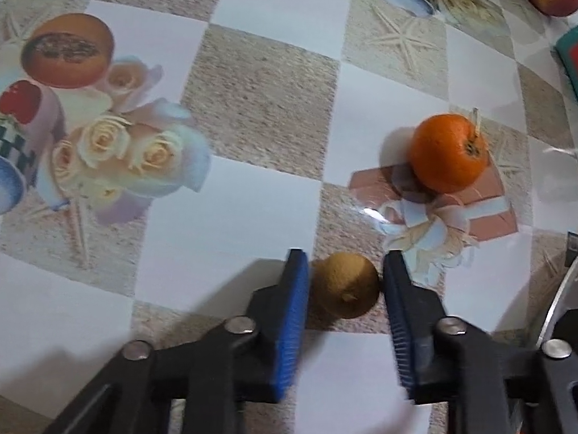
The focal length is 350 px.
Q: Please compare the small brown fruit at (345, 292) and the orange at (446, 154) and say which is nearer to the camera.
A: The small brown fruit
Q: Determine whether the orange at (446, 154) is narrower than 8 cm. Yes or no?
A: Yes
